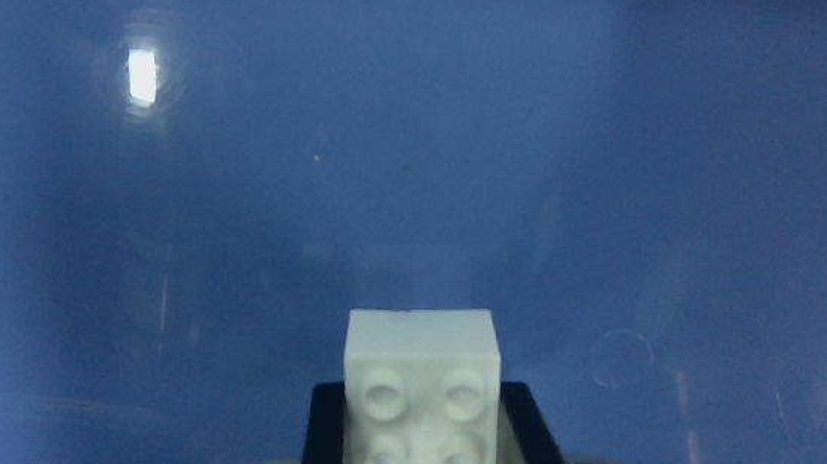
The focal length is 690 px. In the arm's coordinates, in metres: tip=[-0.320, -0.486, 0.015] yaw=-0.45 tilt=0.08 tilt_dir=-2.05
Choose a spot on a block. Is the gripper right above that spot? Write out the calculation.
Block: at (423, 368)
Spot straight below the gripper: (418, 426)
Error right in the picture ~ 0.001 m
Error up in the picture ~ 0.019 m
Picture right, in the arm's axes = (cos(yaw), sin(yaw)) = (cos(-0.45), sin(-0.45)) = (0.900, -0.435)
Picture up, in the arm's axes = (-sin(yaw), cos(yaw)) = (0.435, 0.900)
Move = error right * picture right + error up * picture up = 0.001 * (0.900, -0.435) + 0.019 * (0.435, 0.900) = (0.009, 0.017) m
Goal = tip + move = (-0.320, -0.486) + (0.009, 0.017) = (-0.311, -0.469) m
Distance to move = sqrt(0.009**2 + 0.017**2) = 0.019 m
Lined up (within 0.02 m)? 0.019 < 0.02, so yes
